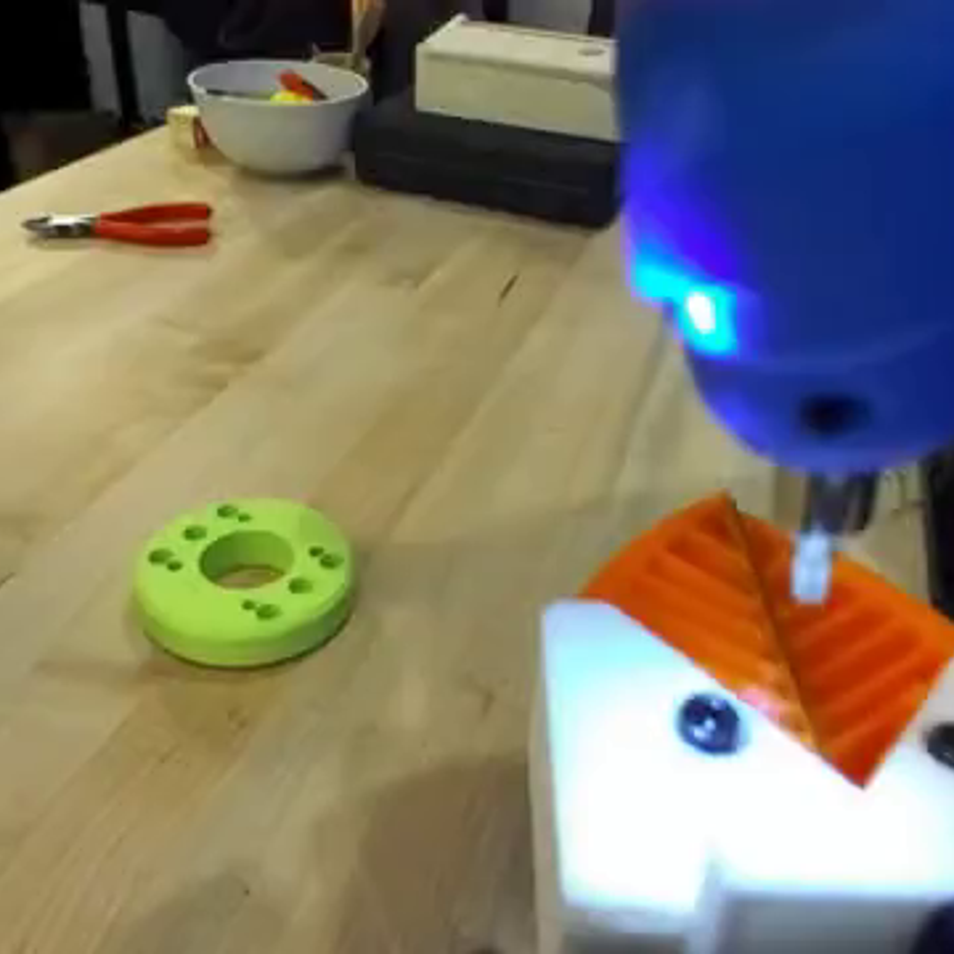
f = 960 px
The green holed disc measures 8 centimeters across.
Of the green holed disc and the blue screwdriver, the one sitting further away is the green holed disc.
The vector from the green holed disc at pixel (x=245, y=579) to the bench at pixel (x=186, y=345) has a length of 23 centimeters.
